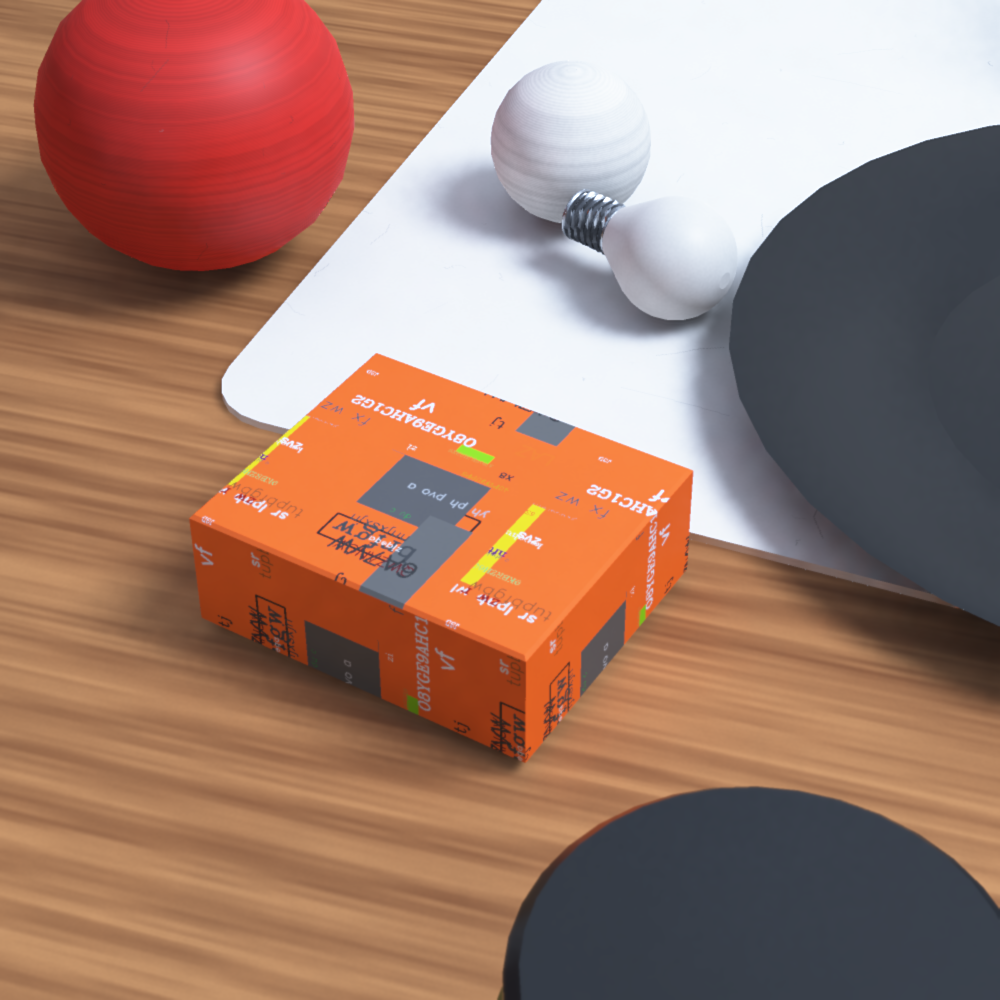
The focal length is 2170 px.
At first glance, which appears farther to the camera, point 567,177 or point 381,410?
point 567,177

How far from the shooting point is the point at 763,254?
0.547 m

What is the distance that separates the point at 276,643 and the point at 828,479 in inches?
4.99

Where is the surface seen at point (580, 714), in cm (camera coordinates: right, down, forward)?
(1.7, 4.4, 44.7)

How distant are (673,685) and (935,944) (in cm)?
19.3

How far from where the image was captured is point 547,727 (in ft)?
1.430

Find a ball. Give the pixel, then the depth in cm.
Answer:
[569, 137], 55.6 cm

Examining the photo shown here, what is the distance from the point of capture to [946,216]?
56.8cm

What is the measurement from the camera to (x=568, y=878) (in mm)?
269

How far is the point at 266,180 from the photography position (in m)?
0.530

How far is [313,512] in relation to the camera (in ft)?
1.468

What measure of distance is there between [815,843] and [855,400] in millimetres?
247

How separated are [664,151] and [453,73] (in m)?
0.079

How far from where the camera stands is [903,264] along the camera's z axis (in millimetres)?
553

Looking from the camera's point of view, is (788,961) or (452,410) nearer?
(788,961)

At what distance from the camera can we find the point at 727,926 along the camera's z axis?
26.4cm

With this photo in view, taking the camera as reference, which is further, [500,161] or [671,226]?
[500,161]

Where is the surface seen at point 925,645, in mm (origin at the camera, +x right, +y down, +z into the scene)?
(91, 31, 462)
